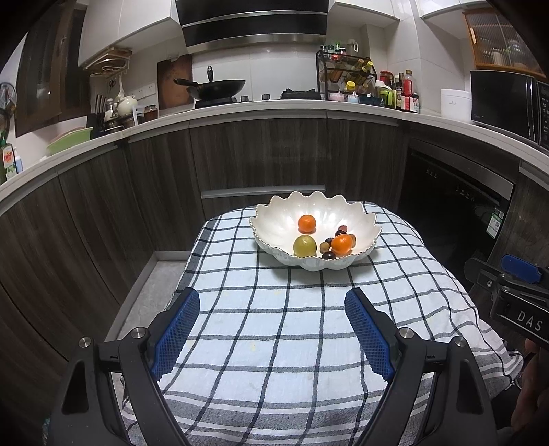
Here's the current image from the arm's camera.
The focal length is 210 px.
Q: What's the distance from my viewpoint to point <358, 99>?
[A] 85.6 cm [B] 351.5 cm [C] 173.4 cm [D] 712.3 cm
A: A
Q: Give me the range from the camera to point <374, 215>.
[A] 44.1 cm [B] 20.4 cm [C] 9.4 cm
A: A
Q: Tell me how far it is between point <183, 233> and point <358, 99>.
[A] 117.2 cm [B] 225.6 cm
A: A
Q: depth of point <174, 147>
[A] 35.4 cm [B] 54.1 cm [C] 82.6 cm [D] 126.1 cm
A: C
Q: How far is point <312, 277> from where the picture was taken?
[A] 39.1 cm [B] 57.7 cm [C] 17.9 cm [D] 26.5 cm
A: A
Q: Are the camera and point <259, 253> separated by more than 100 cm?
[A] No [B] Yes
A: A
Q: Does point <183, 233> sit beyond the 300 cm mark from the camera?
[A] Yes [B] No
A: B
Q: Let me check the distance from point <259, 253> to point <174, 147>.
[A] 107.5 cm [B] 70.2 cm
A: B
